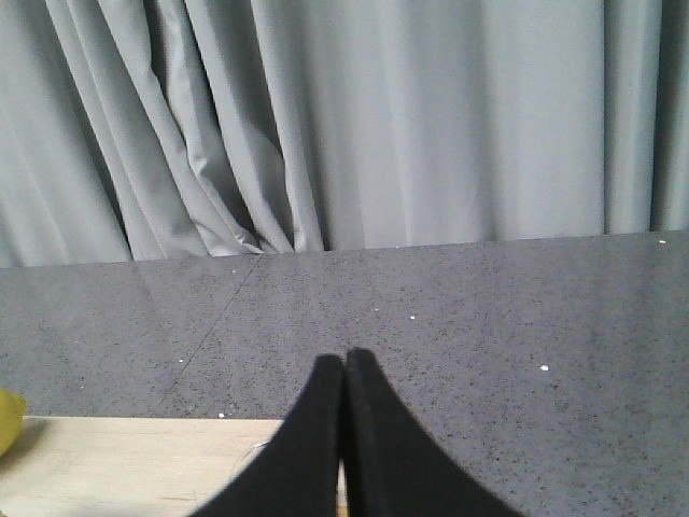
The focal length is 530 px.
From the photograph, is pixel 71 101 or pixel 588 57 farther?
pixel 71 101

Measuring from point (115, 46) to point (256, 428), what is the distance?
0.49 metres

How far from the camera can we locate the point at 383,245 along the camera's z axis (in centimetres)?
70.8

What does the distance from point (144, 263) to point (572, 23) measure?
24.05 inches

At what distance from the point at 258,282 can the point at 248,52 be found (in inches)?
10.75

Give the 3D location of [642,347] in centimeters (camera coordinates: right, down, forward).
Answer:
(24.5, 8.4, 44.4)

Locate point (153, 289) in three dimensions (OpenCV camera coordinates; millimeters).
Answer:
(-249, 54, 676)

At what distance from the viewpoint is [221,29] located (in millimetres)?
588

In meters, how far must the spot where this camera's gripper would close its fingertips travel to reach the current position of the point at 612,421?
0.33

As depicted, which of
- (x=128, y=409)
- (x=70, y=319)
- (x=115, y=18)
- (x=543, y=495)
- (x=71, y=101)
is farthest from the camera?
(x=71, y=101)

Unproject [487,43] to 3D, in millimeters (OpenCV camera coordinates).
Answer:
(151, -222, 578)

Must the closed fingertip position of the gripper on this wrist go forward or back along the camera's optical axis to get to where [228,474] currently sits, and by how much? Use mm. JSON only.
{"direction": "forward", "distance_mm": 245}

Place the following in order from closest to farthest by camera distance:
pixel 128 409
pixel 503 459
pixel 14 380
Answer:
pixel 503 459 < pixel 128 409 < pixel 14 380

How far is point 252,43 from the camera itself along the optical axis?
2.024ft

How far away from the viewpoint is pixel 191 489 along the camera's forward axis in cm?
35.6

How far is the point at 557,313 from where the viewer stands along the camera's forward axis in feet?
1.65

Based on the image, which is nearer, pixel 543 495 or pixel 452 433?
pixel 543 495

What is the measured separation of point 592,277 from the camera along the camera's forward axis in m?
0.55

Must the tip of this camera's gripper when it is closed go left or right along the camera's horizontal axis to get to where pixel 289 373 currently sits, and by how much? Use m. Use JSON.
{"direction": "left", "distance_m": 0.055}

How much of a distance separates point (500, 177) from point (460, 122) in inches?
3.35

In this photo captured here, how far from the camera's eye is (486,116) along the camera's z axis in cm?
60.9

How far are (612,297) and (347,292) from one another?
0.27 metres

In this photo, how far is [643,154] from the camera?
0.59 metres

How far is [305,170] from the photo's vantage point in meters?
0.66

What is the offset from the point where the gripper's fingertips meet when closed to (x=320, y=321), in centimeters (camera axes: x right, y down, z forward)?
(-3.0, 4.6, 43.3)

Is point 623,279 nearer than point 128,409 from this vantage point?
No

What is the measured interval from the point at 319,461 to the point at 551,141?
59.3cm
